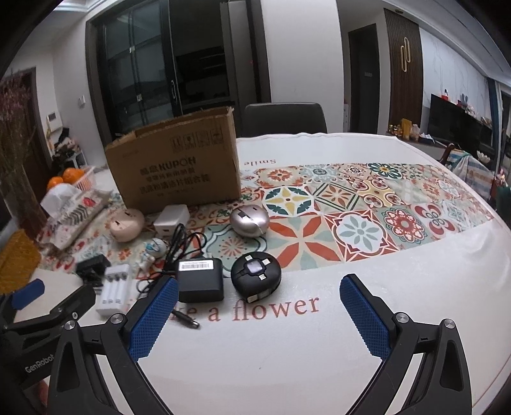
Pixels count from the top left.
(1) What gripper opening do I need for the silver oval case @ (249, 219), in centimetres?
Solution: That'd be about 5.3 centimetres.
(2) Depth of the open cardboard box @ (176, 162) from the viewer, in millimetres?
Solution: 281 millimetres, roughly.
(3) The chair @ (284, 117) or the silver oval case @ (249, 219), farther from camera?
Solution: It's the chair.
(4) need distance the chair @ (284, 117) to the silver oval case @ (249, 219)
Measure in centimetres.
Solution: Roughly 70.1 centimetres in a straight line.
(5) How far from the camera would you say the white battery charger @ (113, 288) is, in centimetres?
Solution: Close to 19.8 centimetres.
